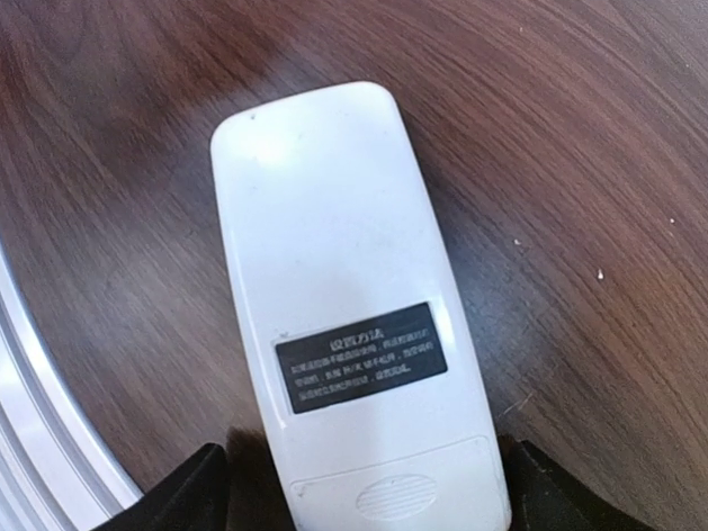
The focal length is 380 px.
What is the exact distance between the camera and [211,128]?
11.8 cm

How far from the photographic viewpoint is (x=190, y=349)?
104 millimetres

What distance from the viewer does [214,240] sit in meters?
0.110

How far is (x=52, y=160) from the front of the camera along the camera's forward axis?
12.1cm

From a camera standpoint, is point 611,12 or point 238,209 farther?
point 611,12

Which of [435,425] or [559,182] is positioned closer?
[435,425]

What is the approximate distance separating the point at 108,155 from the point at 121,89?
32 millimetres

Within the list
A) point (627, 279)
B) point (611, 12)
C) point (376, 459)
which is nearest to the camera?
point (376, 459)

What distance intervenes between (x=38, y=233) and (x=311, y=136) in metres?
0.118

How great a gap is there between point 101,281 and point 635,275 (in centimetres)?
17.7

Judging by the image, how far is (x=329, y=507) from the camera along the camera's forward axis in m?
0.077

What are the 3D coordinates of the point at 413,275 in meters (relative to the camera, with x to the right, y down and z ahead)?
(0.014, 0.002, 0.087)

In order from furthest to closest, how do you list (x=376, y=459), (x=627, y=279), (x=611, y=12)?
(x=611, y=12) > (x=627, y=279) > (x=376, y=459)

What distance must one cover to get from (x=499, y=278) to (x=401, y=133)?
0.160 ft

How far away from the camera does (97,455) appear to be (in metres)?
0.098

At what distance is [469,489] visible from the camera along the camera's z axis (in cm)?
7.6

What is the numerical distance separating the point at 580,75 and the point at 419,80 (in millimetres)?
65

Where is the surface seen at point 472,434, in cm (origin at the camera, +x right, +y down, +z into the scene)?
(2.7, 3.9, 7.9)

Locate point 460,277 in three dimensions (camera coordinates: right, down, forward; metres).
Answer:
(0.030, 0.003, 0.104)

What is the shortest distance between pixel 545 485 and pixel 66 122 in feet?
0.680

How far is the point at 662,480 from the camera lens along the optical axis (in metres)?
0.087

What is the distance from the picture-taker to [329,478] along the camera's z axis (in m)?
0.078
